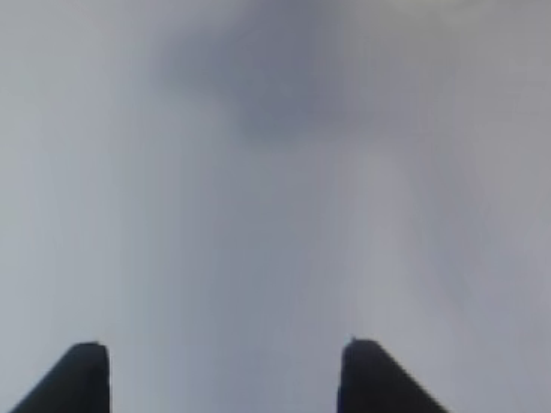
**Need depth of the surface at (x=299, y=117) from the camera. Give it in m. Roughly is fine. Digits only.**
0.30

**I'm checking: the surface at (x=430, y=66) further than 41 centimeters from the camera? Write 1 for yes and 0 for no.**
0

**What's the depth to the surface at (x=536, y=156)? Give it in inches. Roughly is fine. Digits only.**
13

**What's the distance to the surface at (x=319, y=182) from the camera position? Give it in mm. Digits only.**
301

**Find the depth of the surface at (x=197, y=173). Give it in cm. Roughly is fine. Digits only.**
29

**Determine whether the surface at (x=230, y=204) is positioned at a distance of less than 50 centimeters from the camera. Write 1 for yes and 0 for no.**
1

